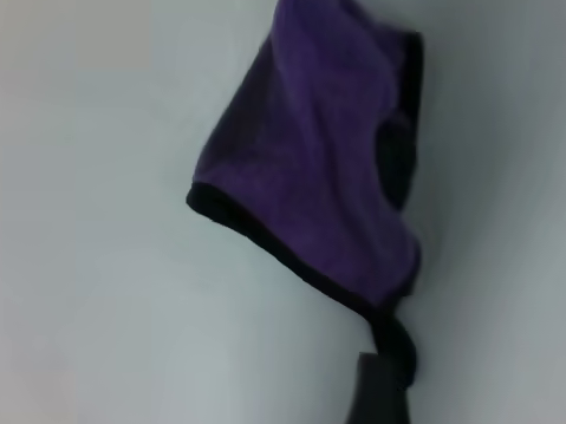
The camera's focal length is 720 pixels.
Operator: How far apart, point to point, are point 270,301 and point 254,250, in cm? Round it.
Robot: Roughly 3cm
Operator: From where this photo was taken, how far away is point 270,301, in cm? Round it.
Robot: Roughly 36cm
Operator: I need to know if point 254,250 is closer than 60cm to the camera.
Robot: Yep
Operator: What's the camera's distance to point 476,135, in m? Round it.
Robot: Roughly 0.34m
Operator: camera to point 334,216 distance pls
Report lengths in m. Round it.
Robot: Roughly 0.34m
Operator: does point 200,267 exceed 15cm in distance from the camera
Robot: Yep
